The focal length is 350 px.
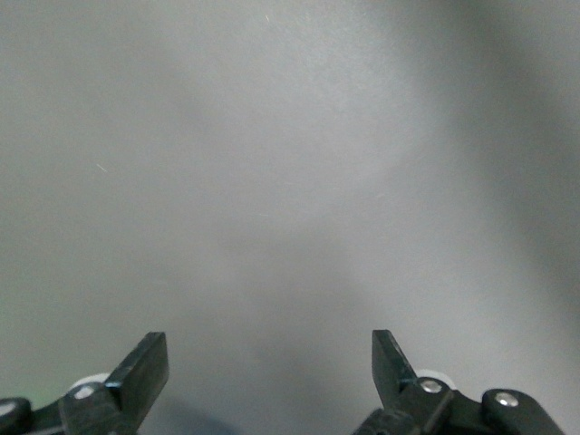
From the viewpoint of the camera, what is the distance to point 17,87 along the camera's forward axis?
42.8 cm

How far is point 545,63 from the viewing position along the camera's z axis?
358 mm

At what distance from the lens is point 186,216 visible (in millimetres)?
426

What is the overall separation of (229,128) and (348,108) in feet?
0.449

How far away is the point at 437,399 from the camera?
9.8 centimetres

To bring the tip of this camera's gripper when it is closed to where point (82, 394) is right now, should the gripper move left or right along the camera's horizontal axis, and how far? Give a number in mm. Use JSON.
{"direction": "left", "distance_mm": 52}

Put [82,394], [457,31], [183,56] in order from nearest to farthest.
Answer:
[82,394]
[457,31]
[183,56]

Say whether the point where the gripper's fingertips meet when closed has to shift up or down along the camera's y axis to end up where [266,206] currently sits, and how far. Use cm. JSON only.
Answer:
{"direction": "up", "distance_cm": 8.0}

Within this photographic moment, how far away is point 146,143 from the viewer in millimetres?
419

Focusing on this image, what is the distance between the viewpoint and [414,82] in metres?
0.376

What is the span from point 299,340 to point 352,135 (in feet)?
0.827

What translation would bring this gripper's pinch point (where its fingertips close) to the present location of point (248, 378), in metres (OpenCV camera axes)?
(-0.046, 0.137, 0.281)

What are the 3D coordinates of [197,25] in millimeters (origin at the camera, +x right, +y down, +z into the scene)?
(-108, -221, 394)

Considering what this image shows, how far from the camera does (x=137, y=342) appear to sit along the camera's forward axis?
1.496 feet

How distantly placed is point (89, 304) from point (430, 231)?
0.437 meters

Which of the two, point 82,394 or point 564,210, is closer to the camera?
point 82,394

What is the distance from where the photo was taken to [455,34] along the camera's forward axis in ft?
1.195

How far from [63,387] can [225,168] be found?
0.379 meters

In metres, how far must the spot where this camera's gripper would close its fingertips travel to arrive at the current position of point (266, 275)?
0.261

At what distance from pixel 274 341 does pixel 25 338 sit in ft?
1.129

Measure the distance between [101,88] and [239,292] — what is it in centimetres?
29.5

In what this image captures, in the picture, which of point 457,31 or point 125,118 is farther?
point 125,118

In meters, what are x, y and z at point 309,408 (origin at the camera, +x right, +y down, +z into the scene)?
(0.021, 0.236, 0.442)

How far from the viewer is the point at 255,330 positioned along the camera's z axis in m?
0.435

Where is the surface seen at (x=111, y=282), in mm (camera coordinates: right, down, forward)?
(-234, 78, 449)

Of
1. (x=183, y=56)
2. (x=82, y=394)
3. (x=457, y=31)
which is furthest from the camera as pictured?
(x=183, y=56)

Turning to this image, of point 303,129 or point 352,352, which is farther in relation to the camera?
point 352,352
